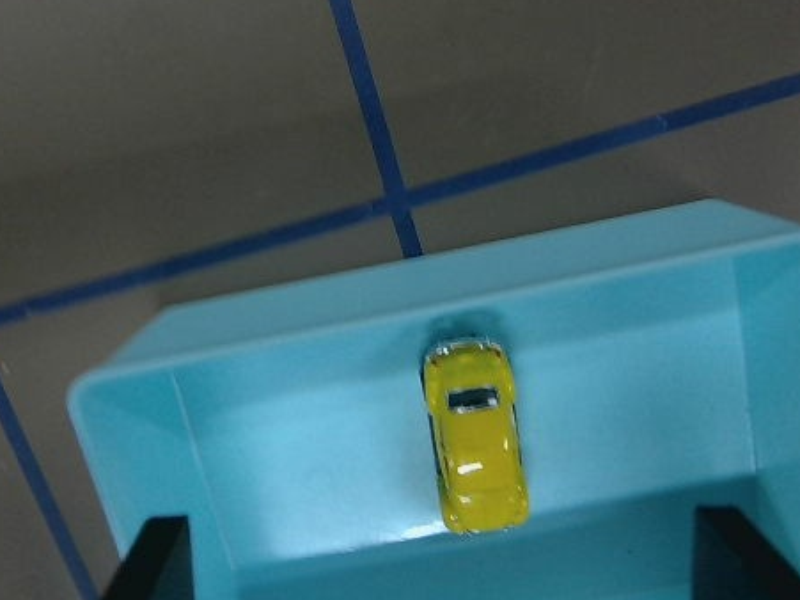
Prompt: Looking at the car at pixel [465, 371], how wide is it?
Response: Close to 0.042 m.

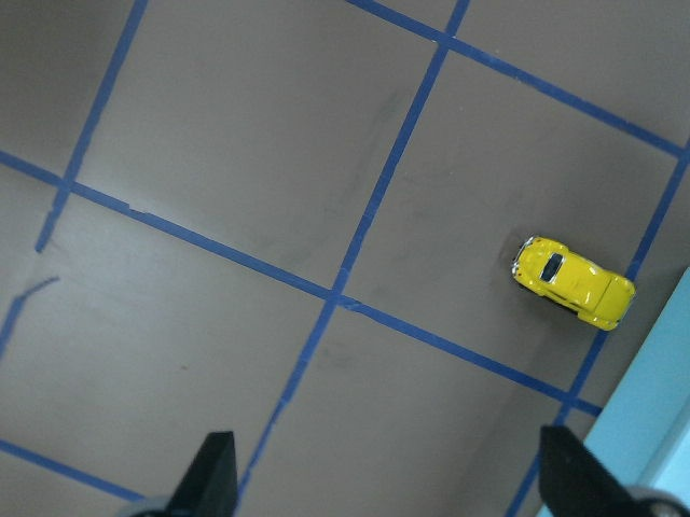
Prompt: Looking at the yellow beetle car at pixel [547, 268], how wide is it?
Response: Close to 0.044 m.

